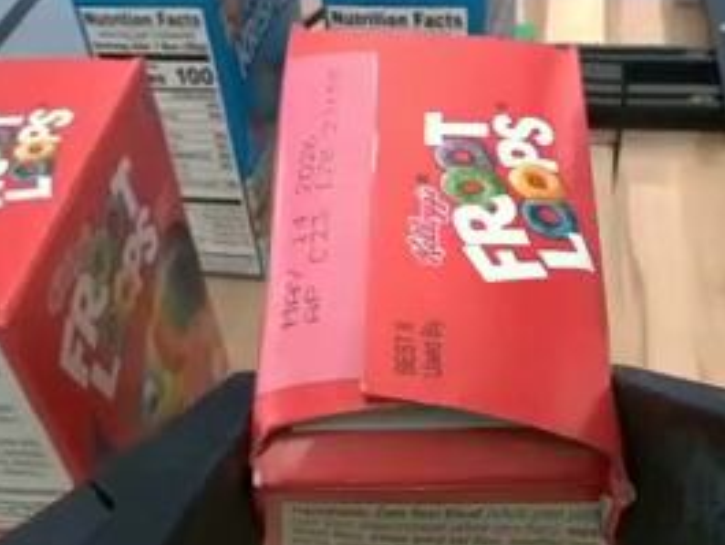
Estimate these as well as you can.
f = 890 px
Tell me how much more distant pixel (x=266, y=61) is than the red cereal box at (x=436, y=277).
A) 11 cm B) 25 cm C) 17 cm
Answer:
C
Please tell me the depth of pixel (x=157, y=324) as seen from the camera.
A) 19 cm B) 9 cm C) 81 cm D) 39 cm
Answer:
A
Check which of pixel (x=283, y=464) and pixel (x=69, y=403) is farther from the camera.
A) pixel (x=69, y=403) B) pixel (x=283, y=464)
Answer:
A
